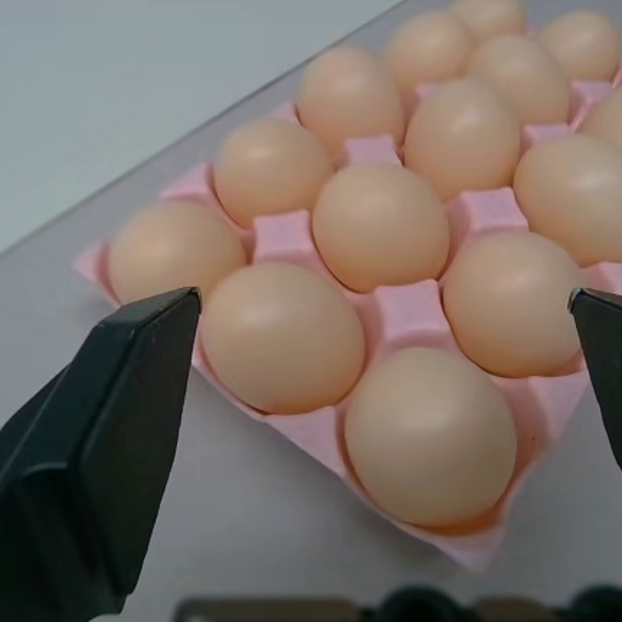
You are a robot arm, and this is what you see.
The egg at (429, 426) measures four centimetres across.
